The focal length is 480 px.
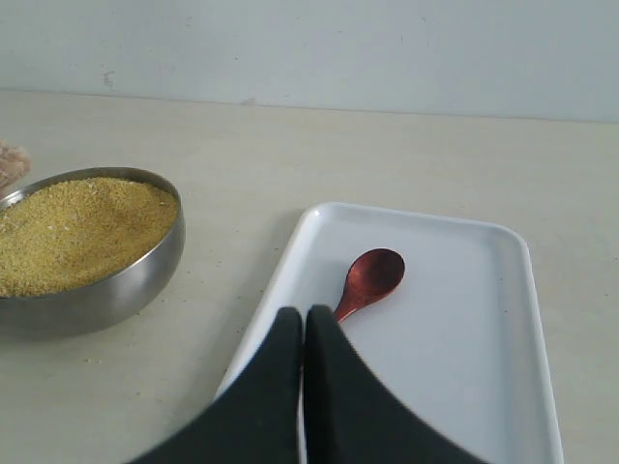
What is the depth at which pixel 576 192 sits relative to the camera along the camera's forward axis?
49.8cm

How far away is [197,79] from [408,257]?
42.9 centimetres

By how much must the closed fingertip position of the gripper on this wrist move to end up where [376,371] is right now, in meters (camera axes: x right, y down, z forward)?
(0.045, 0.073, 0.195)

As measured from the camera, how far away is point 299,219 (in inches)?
17.36

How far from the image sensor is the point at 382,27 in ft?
1.951

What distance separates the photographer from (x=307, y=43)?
62.4cm

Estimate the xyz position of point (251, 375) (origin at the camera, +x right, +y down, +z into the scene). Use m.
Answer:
(-0.010, 0.028, 0.082)

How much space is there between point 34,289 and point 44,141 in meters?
0.353

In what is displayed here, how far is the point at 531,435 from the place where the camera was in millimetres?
281

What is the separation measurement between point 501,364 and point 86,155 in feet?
1.585

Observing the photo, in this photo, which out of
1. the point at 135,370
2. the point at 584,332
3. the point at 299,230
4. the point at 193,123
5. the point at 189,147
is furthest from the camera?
the point at 193,123

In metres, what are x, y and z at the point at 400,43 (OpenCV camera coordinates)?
(0.116, -0.213, 0.604)

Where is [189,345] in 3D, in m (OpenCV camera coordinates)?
(-0.083, 0.093, 0.333)

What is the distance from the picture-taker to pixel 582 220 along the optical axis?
1.503 feet

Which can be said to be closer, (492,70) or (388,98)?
(492,70)

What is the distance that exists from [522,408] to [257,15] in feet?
1.721

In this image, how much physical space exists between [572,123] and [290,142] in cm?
37.5

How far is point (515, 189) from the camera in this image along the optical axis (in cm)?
50.2

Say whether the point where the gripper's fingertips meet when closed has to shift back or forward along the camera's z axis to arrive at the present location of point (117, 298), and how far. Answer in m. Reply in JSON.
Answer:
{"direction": "forward", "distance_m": 0.181}

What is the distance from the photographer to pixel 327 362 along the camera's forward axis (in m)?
0.087

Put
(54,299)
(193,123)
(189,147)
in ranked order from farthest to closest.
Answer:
(193,123) → (189,147) → (54,299)

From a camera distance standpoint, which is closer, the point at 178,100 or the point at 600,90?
the point at 600,90

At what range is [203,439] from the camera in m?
0.063

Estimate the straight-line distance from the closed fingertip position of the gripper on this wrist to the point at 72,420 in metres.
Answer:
0.237

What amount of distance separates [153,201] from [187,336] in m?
0.106

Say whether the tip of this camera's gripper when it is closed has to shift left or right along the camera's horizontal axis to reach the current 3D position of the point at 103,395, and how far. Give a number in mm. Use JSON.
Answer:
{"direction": "left", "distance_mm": 127}

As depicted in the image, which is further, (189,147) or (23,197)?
(189,147)
